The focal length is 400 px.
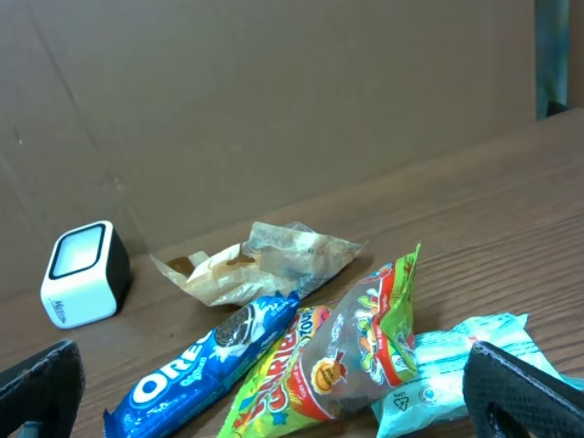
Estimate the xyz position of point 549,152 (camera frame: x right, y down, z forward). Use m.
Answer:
(0.343, -0.089, 0.540)

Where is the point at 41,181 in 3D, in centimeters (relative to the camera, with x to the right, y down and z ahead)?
(-38.0, -5.6, 57.7)

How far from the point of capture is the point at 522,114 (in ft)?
2.14

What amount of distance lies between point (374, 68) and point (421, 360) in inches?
17.77

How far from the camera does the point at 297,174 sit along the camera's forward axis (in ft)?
2.08

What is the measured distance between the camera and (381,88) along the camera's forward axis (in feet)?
1.96

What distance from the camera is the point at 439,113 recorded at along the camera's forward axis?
24.78 inches

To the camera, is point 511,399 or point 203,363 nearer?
point 511,399

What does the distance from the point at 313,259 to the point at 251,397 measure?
138mm

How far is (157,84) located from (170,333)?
0.34 m

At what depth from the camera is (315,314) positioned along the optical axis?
338 millimetres

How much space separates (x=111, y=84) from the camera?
1.762ft

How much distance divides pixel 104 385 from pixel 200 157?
342 mm

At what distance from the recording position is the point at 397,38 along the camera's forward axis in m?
0.57

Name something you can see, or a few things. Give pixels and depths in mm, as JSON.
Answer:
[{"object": "Oreo pack", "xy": [214, 364], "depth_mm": 323}, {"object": "scanner", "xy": [84, 292], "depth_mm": 480}, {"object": "brown cardboard wall", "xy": [250, 110], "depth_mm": 582}]

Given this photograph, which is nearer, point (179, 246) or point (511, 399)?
point (511, 399)

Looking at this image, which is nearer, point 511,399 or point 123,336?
point 511,399

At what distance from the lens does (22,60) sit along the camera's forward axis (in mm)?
507
